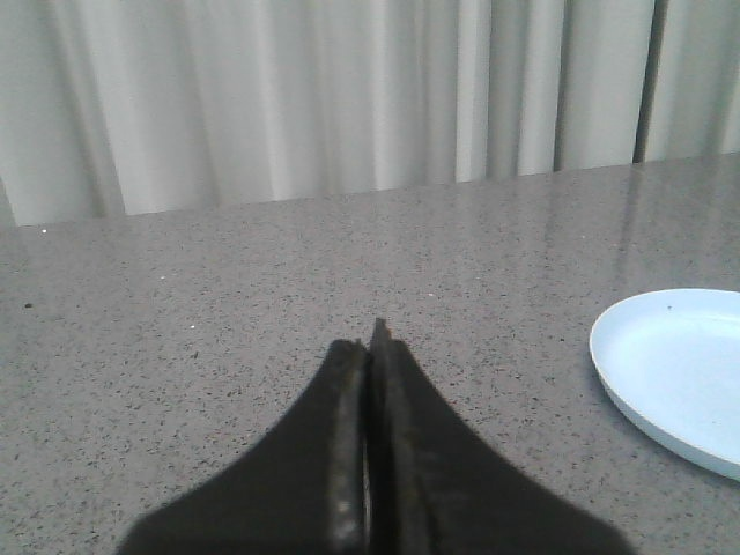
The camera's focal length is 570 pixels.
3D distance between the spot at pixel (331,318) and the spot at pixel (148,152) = 35.1 centimetres
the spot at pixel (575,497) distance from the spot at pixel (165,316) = 34.0 centimetres
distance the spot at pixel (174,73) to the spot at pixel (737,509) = 64.0 centimetres
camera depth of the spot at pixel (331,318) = 45.9 centimetres
